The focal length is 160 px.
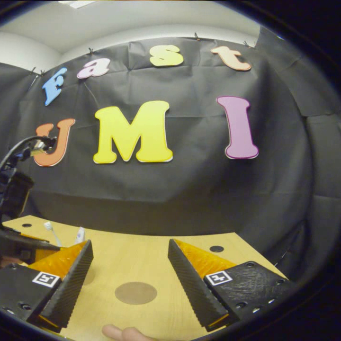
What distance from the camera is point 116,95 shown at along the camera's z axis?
63.3 centimetres

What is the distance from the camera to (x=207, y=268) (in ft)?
0.29

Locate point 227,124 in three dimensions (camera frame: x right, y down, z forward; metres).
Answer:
(0.243, -0.210, 0.563)

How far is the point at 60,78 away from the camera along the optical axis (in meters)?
0.68

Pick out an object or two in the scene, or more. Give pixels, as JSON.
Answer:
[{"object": "coaster", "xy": [135, 293]}]

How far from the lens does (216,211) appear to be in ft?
1.90

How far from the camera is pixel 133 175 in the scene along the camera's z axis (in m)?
0.59

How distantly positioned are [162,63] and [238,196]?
2.792 ft

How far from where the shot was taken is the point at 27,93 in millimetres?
665

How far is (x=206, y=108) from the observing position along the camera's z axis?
594mm

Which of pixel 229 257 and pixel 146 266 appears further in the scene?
pixel 229 257

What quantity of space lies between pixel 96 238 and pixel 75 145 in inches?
19.89

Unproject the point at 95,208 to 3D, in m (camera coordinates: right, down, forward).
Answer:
(-0.321, 0.190, 0.582)

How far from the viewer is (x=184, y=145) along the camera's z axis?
588 millimetres

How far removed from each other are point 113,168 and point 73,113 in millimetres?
448

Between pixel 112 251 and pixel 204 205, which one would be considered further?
pixel 204 205

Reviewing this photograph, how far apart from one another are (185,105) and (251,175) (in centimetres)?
43.2

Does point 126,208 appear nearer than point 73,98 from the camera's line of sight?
Yes
